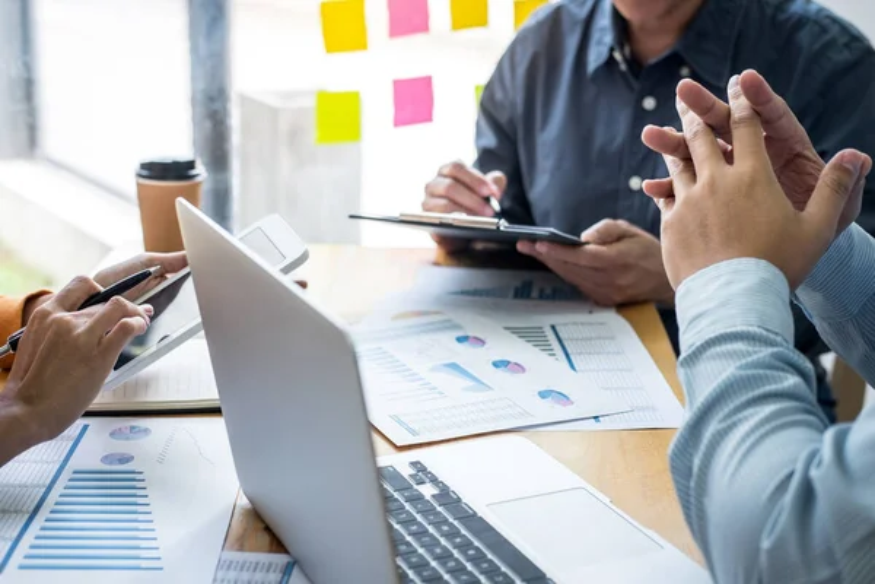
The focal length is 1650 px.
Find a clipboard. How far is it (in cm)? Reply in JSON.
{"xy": [473, 227], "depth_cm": 174.0}
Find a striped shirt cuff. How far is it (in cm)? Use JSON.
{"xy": [734, 301], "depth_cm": 118.9}
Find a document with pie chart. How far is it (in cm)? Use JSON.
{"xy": [464, 380], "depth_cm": 154.7}
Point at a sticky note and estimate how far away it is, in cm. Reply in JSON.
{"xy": [339, 117], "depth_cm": 225.4}
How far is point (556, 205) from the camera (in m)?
2.017
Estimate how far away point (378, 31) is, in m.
2.227
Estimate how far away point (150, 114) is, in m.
2.386
